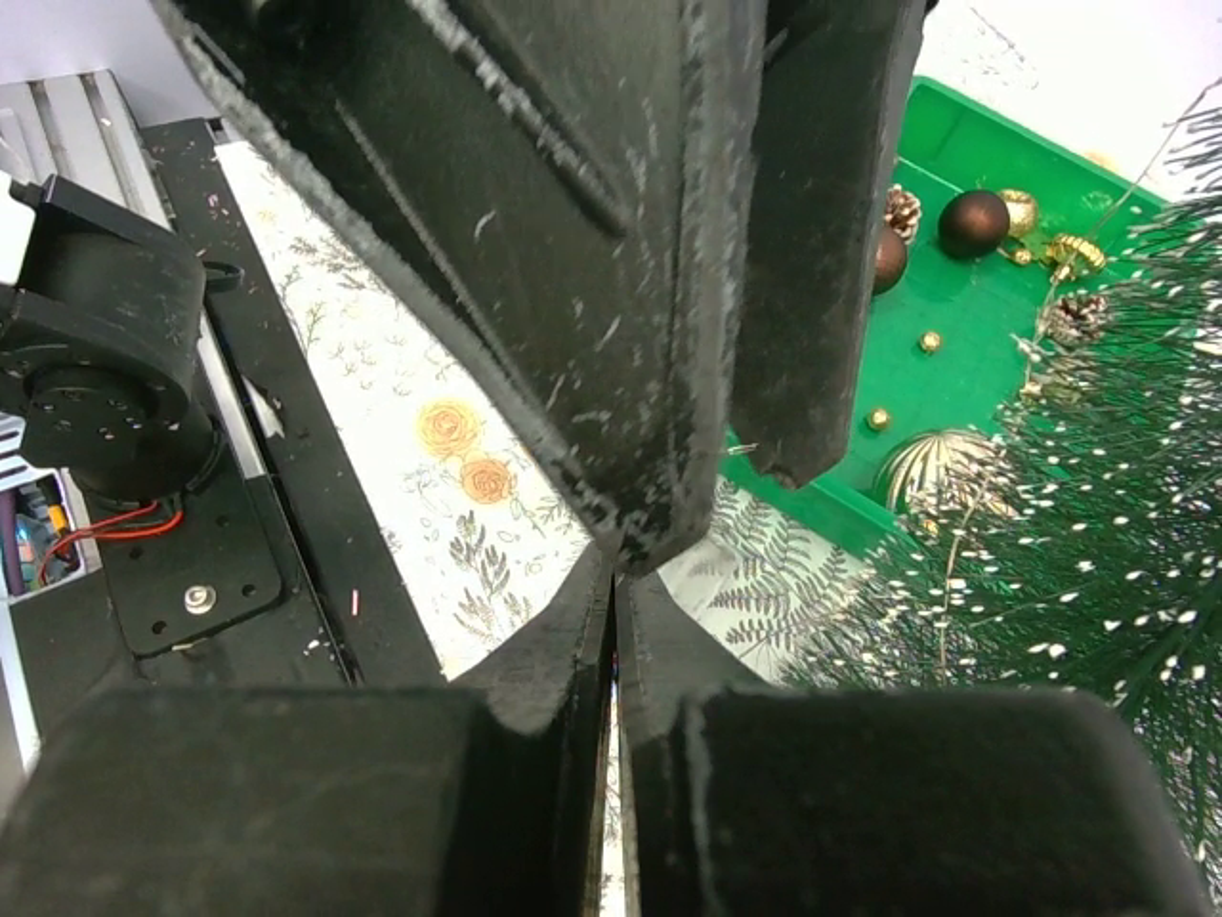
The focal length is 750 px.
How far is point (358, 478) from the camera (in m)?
0.402
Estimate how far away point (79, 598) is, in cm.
34.6
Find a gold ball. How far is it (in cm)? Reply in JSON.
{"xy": [1024, 209], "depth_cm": 54.0}
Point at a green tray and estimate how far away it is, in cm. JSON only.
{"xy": [957, 144], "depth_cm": 56.6}
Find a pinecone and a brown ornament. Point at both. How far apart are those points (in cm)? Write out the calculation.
Pinecone: at (902, 214), depth: about 50.6 cm
Brown ornament: at (974, 224), depth: about 52.0 cm
Gap across the image: about 5.7 cm
Depth gap = 52.0 - 50.6 = 1.4 cm
Straight-line distance = sqrt(gap across the image^2 + depth gap^2) = sqrt(5.7^2 + 1.4^2) = 5.9 cm
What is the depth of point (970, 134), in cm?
55.6
